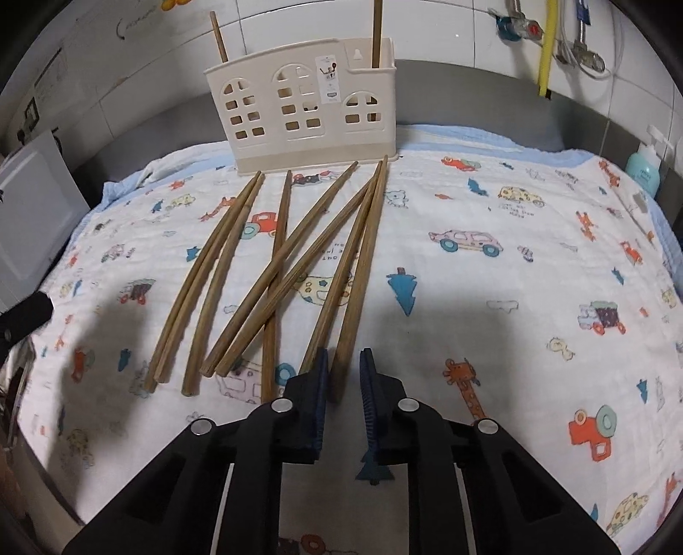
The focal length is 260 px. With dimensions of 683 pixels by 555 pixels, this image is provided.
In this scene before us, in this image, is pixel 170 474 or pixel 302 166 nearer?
pixel 170 474

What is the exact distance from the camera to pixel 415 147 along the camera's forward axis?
0.282 m

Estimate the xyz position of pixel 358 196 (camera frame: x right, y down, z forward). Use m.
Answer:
(0.015, -0.079, 0.211)

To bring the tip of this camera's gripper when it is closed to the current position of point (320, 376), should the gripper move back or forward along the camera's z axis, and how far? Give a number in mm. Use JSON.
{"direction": "back", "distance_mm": 30}

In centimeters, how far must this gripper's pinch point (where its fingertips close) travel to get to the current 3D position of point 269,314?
5.1

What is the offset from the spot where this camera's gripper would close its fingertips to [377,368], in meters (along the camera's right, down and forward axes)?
(0.017, 0.002, -0.005)

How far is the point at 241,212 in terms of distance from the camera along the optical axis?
0.714 feet

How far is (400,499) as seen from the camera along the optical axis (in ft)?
0.278

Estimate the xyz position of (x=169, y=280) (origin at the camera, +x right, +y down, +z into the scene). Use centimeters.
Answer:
(-14.1, -0.8, 18.3)

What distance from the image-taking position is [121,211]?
0.305 meters

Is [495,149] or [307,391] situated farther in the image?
[495,149]

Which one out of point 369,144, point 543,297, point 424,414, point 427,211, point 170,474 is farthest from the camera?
point 369,144

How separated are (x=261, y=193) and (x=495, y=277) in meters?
0.221

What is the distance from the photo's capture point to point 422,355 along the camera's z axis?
126mm

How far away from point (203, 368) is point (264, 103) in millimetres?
244

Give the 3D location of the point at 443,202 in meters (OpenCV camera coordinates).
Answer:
(0.087, -0.075, 0.202)

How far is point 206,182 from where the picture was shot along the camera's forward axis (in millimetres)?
290

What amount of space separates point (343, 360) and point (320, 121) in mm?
227

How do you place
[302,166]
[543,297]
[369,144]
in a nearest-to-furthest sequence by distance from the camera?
[543,297] → [369,144] → [302,166]

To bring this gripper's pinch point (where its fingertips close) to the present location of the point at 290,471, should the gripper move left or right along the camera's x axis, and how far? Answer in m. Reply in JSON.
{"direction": "left", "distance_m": 0.024}

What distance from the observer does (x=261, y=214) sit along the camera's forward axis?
219 millimetres

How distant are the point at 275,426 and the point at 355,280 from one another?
0.101m

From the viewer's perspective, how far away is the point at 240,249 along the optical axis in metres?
0.193

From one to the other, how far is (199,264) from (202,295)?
0.105 ft

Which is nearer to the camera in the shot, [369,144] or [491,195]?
[491,195]

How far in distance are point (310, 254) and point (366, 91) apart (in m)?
0.174

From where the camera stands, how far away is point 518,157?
0.266 m
